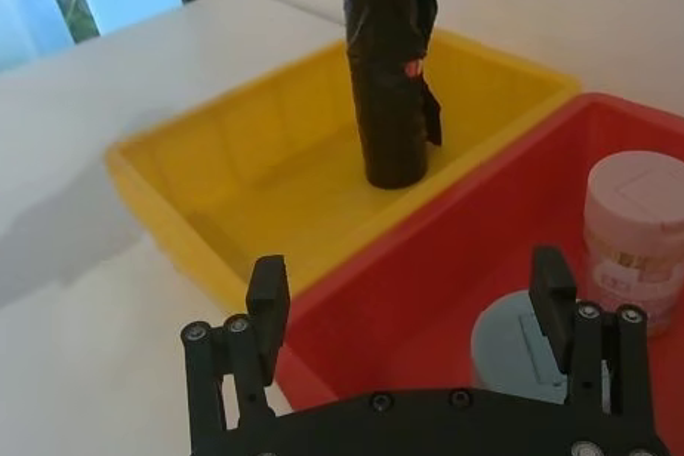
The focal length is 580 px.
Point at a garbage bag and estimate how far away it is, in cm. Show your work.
Position in the image: (387, 86)
Edges: (348, 63), (425, 57)
Apparent size = sqrt((425 - 348)^2 + (63 - 57)^2) = 77 px
Real size ≈ 4.4 cm
Depth = focal length * real size / apparent size = 580 * 4.4 / 77 = 33.1 cm
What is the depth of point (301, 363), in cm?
21.1
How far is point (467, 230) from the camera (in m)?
0.29
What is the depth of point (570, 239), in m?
0.33
